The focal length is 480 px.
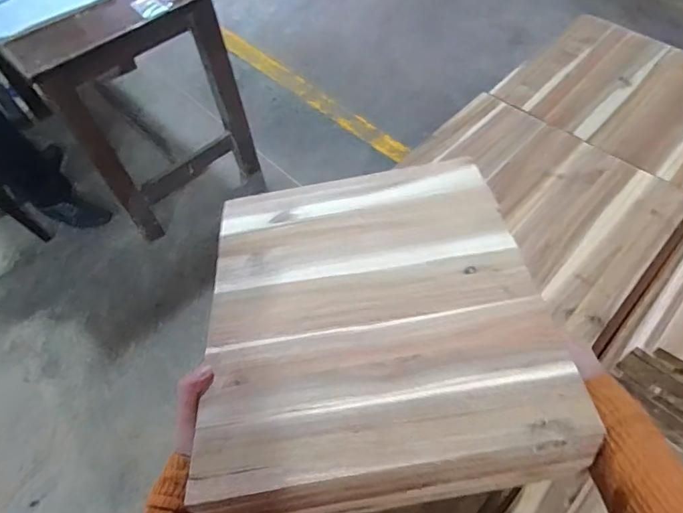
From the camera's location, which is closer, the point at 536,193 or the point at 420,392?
the point at 420,392

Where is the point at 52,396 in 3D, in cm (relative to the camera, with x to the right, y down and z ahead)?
(-86.6, 42.1, 148.1)

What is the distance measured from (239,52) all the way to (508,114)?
1.879 meters

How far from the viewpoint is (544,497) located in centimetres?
67.8

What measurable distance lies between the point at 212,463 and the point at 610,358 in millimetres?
483

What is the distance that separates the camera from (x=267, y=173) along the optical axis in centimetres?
186.7

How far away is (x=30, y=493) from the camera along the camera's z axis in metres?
1.285

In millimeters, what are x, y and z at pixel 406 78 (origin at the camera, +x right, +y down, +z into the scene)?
(297, -812, 2156)

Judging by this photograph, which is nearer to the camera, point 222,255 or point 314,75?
point 222,255

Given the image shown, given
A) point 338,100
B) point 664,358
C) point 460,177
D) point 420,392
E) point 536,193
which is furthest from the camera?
point 338,100

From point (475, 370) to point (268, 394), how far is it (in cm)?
19.6

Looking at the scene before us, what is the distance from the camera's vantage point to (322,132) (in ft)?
6.642

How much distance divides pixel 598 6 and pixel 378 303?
235.3 cm

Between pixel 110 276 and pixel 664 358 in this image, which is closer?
pixel 664 358

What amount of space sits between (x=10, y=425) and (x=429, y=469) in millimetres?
1468

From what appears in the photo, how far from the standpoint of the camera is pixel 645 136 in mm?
786

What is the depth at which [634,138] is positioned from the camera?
788 mm

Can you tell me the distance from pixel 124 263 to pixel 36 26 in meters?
0.770

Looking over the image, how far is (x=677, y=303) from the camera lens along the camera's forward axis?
52.9cm

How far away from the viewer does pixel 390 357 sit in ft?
1.520

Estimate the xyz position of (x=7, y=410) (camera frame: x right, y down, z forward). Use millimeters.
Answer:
(-959, 443, 1427)

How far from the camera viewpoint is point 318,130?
2041 millimetres

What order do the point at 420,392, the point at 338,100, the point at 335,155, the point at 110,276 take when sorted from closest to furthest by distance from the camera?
the point at 420,392 < the point at 110,276 < the point at 335,155 < the point at 338,100
